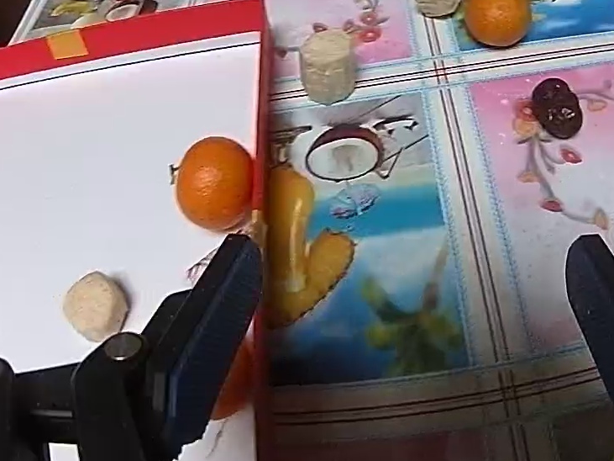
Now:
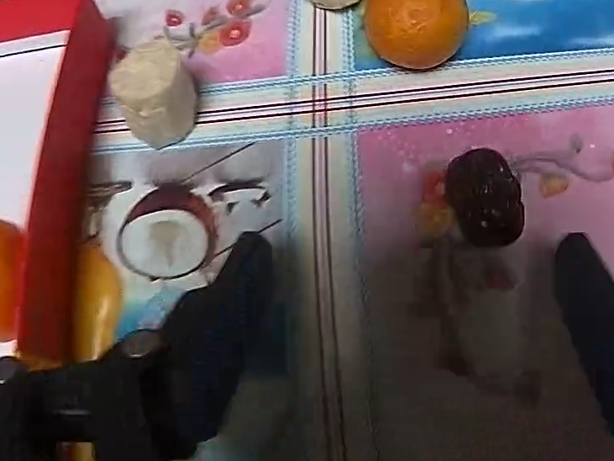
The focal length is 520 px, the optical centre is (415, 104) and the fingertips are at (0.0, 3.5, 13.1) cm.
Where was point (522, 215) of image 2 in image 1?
[581, 115]
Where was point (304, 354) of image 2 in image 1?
[454, 211]
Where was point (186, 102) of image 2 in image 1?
[352, 70]
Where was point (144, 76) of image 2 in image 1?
[325, 49]
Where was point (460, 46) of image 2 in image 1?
[526, 33]
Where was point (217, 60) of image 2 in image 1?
[361, 51]
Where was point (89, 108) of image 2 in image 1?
[267, 84]
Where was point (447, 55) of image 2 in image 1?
[519, 37]
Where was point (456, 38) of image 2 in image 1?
[524, 27]
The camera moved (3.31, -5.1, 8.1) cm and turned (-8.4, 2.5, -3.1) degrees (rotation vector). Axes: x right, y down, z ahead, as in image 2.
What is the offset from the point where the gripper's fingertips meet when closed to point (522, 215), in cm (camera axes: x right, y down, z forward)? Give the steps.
Same point in image 1: (581, 115)
Lens distortion: small
With the camera's turn undone = (581, 115) rotated by (8.4, -2.5, 3.1) degrees = (559, 47)
Disparity in y = 47 - 215 = -168 px
Pixels from centre = 47 - 104 = -57 px
Depth = (focal length × move down - pixels from centre × move ahead) / disparity = (520 × (-5.1) - (-57) × 8.1) / (-168) = (-2652 - (-461.7)) / (-168) = -2190.3 / (-168) = 13.0 cm
Right of the camera ≈ 2.8 cm
Down from the camera ≈ 2.9 cm
From the fingertips = (right, down, depth) - fingertips = (2.8, 2.9, 13.0) - (0.0, 3.5, 13.1) = (2.8, -0.6, -0.1) cm
Between the fingers? maybe
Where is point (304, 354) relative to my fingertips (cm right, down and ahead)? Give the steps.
Same point in image 1: (454, 211)
Lens distortion: too large to triangulate
Estimated depth ≈ 11.8 cm
Right of the camera ≈ -2.8 cm
Down from the camera ≈ 6.3 cm
From the fingertips = (right, down, depth) - fingertips = (-2.8, 6.3, 11.8) - (0.0, 3.5, 13.1) = (-2.8, 2.8, -1.3) cm
Between the fingers? no
